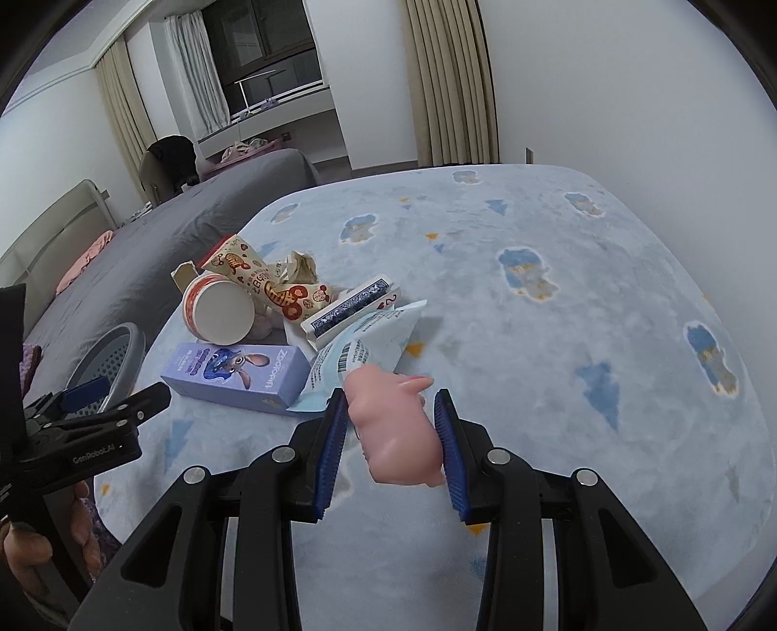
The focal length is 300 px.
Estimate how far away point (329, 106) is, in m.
1.739
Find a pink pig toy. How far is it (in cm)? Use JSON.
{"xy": [400, 443], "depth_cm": 9.0}
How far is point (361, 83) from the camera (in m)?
1.467
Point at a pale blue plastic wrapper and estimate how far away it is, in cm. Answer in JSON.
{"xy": [379, 336], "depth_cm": 20.2}
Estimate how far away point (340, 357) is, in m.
0.186
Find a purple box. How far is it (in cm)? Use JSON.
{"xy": [241, 375], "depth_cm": 20.3}
